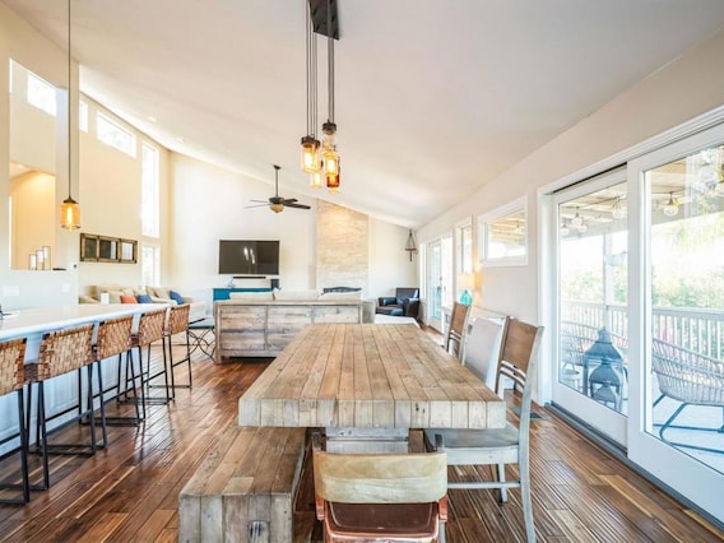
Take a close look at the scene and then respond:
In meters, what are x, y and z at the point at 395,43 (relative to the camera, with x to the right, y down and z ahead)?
(0.21, -1.47, 2.43)

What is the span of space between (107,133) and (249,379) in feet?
23.9

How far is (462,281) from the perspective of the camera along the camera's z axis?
211 inches

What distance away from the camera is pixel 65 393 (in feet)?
9.61

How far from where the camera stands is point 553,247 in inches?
136

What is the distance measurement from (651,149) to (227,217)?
10247mm

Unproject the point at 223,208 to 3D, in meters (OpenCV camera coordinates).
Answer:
(-4.07, -1.85, 10.75)

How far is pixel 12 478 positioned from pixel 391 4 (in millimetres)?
3586

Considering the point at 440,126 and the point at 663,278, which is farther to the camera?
the point at 440,126

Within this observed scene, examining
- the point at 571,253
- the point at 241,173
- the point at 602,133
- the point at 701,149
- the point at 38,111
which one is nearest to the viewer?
the point at 701,149

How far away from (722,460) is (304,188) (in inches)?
361

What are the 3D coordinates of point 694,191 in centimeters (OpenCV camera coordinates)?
(180, -43, 212)

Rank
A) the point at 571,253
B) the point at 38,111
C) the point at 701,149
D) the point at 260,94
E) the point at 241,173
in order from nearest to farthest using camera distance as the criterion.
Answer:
1. the point at 701,149
2. the point at 571,253
3. the point at 260,94
4. the point at 38,111
5. the point at 241,173

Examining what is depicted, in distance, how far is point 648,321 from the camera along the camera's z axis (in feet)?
7.68

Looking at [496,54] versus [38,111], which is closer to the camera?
[496,54]

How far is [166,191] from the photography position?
34.3 ft

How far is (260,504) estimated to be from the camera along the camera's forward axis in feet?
4.64

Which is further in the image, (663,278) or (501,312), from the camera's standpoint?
(501,312)

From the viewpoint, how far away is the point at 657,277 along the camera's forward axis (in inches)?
90.7

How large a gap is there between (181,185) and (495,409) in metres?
11.5

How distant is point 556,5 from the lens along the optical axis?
181 cm

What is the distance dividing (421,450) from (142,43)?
182 inches

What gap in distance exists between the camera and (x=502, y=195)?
14.3ft
